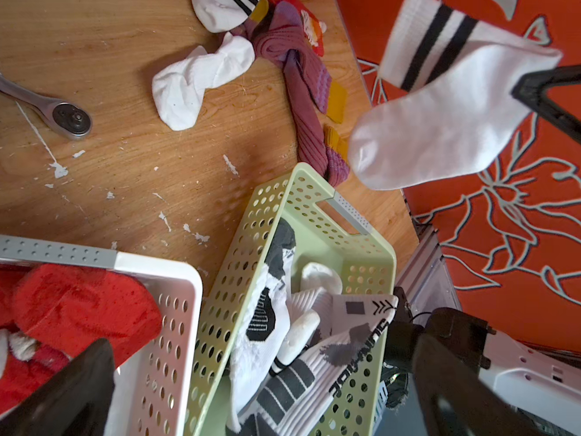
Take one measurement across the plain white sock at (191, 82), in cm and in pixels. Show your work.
Physical span ≈ 12.5 cm
Edge pixels: (159, 115), (236, 36)
Span in pixels = sqrt((236 - 159)^2 + (115 - 36)^2) = 110 px
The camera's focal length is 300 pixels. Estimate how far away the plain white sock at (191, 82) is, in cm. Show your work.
Depth = focal length * physical span / span in pixels = 300 * 12.5 / 110 = 34.1 cm
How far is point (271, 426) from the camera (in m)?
0.270
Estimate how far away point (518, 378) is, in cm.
36.2
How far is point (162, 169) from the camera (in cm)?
30.9
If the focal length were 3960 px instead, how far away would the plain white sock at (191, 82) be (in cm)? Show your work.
Depth = focal length * physical span / span in pixels = 3960 * 12.5 / 110 = 450.0 cm
